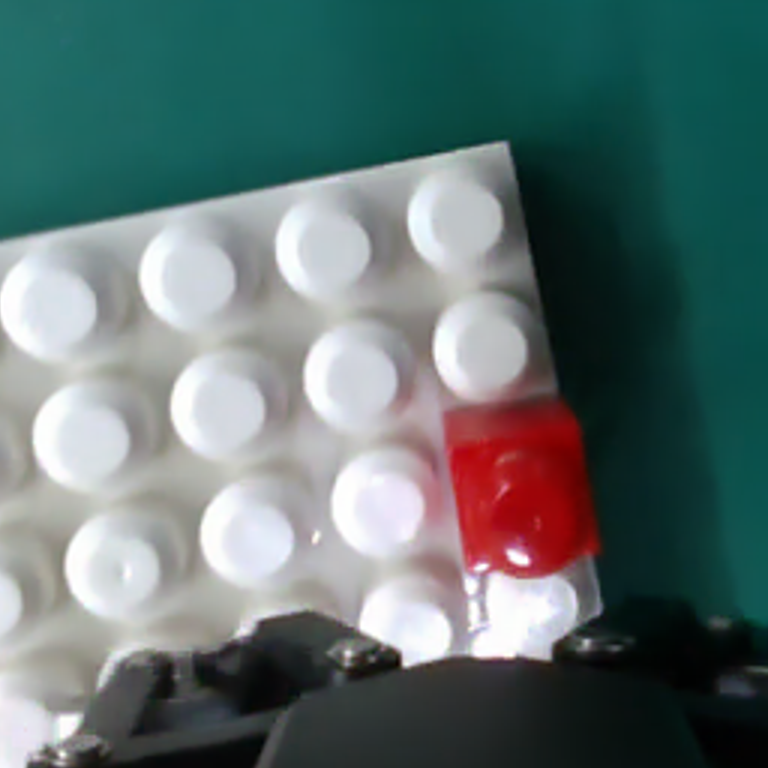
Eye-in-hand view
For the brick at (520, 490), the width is 3 centimetres.
